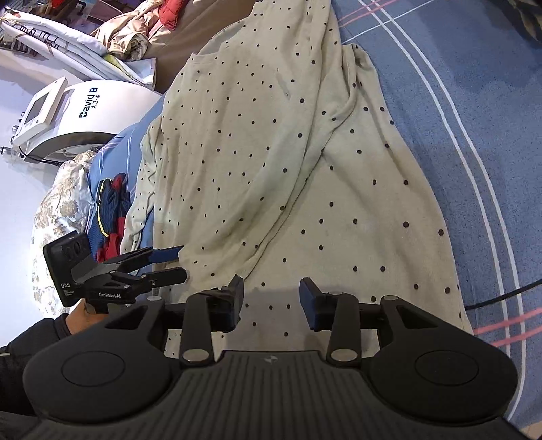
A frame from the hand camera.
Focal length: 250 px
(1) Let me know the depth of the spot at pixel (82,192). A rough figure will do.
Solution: About 73 cm.
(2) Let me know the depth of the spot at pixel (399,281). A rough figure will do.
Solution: About 17 cm.
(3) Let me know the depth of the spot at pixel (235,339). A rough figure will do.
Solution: About 26 cm.
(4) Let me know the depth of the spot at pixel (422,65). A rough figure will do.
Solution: About 17 cm.
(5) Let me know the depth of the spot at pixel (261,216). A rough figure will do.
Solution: About 25 cm.
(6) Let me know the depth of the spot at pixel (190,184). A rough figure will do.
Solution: About 36 cm.
